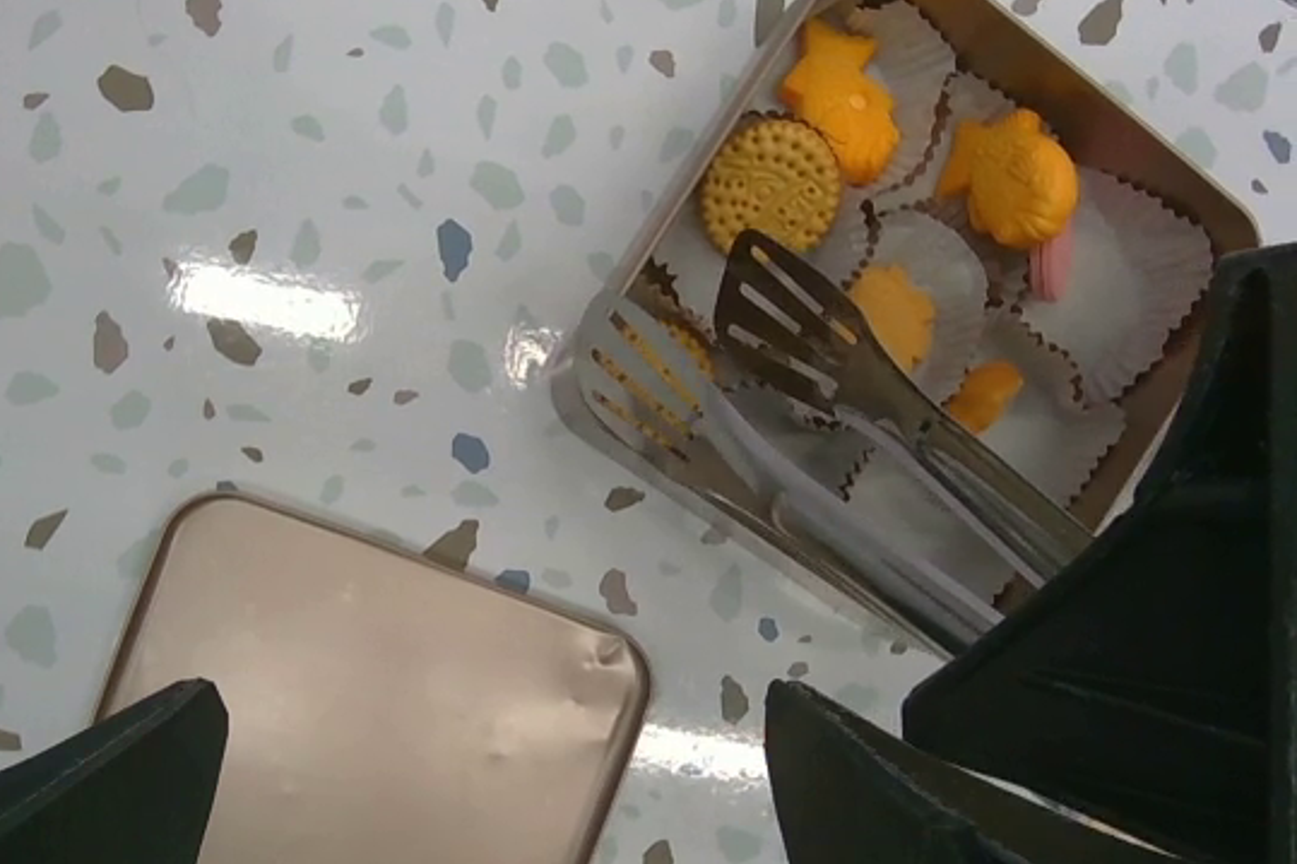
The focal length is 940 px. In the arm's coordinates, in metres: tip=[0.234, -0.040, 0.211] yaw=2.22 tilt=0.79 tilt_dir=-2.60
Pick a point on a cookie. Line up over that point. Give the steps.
Cookie: pixel (776, 176)
Spot straight below the gripper: (454, 581)
Error right in the image ~ 0.110 m
Error up in the image ~ 0.142 m
Image right, in the arm's axes = (cos(yaw), sin(yaw)) = (cos(2.22), sin(2.22)) = (-0.605, 0.797)
Image up, in the arm's axes = (-sin(yaw), cos(yaw)) = (-0.797, -0.605)
Move = error right * image right + error up * image up = 0.110 * (-0.605, 0.797) + 0.142 * (-0.797, -0.605) = (-0.180, 0.002) m
New position = tip + move = (0.234, -0.040) + (-0.180, 0.002) = (0.054, -0.038) m
Length of the move = sqrt((-0.180)**2 + 0.002**2) = 0.180 m
Lined up before the move (within 0.02 m)? 0.180 >= 0.02, so no
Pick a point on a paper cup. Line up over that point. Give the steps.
Paper cup: pixel (1139, 258)
Spot straight below the gripper: (454, 581)
Error right in the image ~ 0.256 m
Error up in the image ~ 0.122 m
Image right, in the arm's axes = (cos(yaw), sin(yaw)) = (cos(2.22), sin(2.22)) = (-0.605, 0.797)
Image up, in the arm's axes = (-sin(yaw), cos(yaw)) = (-0.797, -0.605)
Move = error right * image right + error up * image up = 0.256 * (-0.605, 0.797) + 0.122 * (-0.797, -0.605) = (-0.252, 0.130) m
New position = tip + move = (0.234, -0.040) + (-0.252, 0.130) = (-0.018, 0.090) m
Length of the move = sqrt((-0.252)**2 + 0.130**2) = 0.284 m
Lined up before the move (within 0.02 m)? 0.284 >= 0.02, so no
